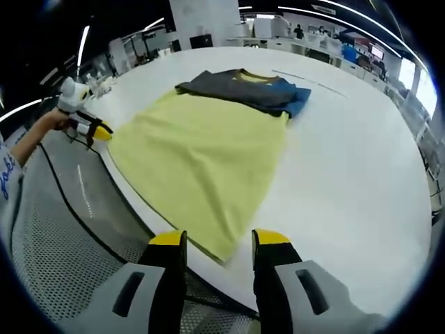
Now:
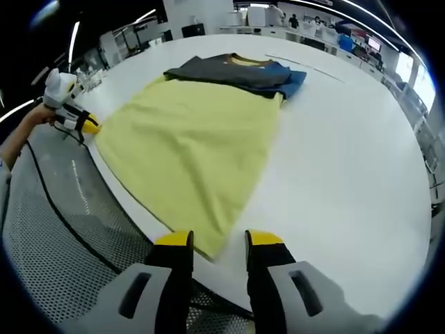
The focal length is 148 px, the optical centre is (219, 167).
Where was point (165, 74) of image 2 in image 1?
[176, 87]
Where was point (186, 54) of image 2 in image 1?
[196, 68]
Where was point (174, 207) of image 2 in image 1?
[189, 216]
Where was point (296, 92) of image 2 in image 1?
[301, 110]
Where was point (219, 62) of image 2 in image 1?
[228, 77]
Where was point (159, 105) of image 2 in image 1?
[172, 119]
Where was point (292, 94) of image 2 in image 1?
[297, 113]
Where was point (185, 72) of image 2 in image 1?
[196, 86]
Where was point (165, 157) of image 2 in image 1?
[180, 170]
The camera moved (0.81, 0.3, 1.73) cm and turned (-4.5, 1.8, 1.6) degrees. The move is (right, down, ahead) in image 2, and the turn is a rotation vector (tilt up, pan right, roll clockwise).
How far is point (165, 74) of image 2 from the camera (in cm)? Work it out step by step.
In image 1: (176, 87)
Lens distortion: too large to triangulate
Depth by eye ≈ 32.1 cm
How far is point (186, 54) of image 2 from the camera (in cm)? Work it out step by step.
In image 1: (196, 68)
Lens distortion: too large to triangulate
Depth by eye ≈ 48.5 cm
